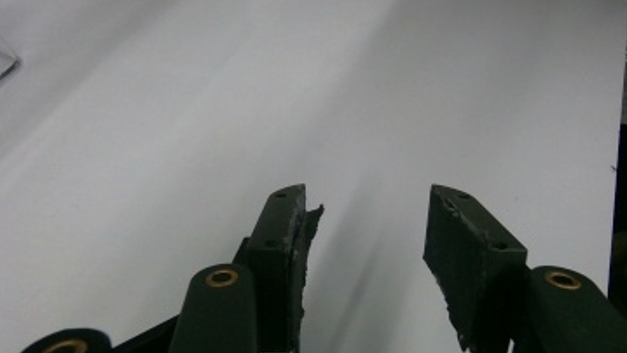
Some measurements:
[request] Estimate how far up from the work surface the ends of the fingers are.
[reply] roughly 0.051 m
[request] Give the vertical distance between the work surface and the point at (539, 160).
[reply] roughly 0.000 m
